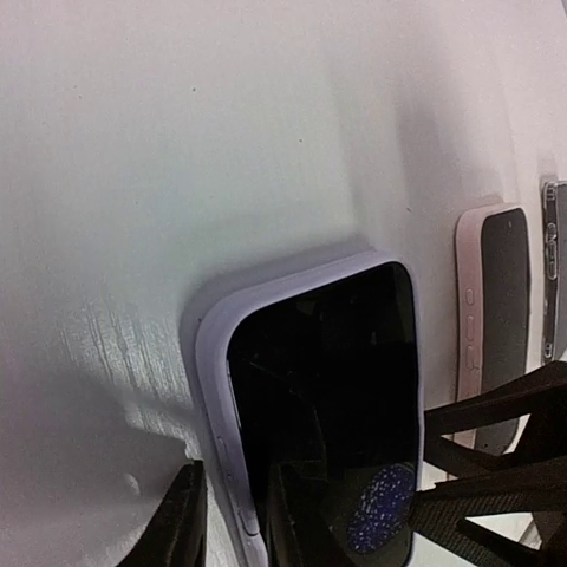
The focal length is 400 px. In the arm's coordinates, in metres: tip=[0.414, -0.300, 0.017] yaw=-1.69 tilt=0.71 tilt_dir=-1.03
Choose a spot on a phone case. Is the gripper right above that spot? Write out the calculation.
Phone case: pixel (210, 354)
Going straight down, the gripper lands at: (239, 484)
Offset right in the image ~ -0.007 m
Offset up in the image ~ 0.035 m
Image right, in the arm's axes = (cos(yaw), sin(yaw)) = (cos(-1.69), sin(-1.69)) = (-0.119, -0.993)
Image up, in the arm's axes = (-sin(yaw), cos(yaw)) = (0.993, -0.119)
Move = offset right * image right + offset up * image up = -0.007 * (-0.119, -0.993) + 0.035 * (0.993, -0.119) = (0.036, 0.003) m
Goal = tip + move = (0.414, -0.300) + (0.036, 0.003) = (0.450, -0.297) m
Length of the move = sqrt(0.036**2 + 0.003**2) = 0.036 m
Lined up (within 0.02 m)? 0.036 >= 0.02, so no
